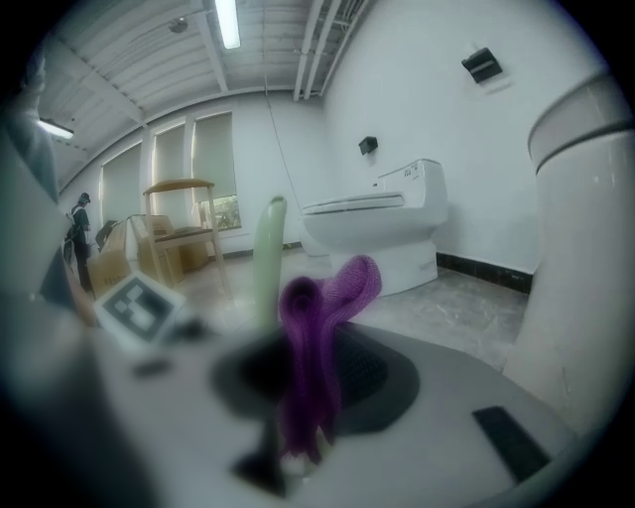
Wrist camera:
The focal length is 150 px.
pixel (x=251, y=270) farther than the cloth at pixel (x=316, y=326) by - 128 cm.
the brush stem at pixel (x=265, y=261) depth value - 11 cm.
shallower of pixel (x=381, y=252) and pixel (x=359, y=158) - Pixel (x=381, y=252).
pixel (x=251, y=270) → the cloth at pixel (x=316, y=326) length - 145 cm.
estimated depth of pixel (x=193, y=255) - 144 cm.
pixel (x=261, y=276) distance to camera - 11 cm.
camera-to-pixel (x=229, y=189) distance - 198 cm.
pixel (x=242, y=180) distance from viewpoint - 196 cm.
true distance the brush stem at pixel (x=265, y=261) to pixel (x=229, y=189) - 249 cm.
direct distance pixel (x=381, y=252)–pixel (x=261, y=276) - 62 cm.
